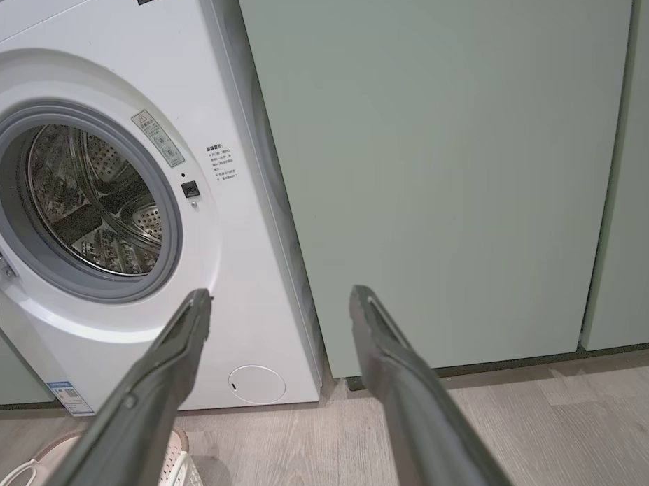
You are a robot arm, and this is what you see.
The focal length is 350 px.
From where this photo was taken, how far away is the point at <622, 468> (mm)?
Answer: around 522 mm
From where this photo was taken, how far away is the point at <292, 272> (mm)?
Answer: around 547 mm
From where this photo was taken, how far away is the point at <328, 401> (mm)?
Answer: around 696 mm
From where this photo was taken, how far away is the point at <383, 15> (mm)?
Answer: around 386 mm
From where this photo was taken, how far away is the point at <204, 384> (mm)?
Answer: around 651 mm
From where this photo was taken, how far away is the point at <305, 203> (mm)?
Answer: around 480 mm
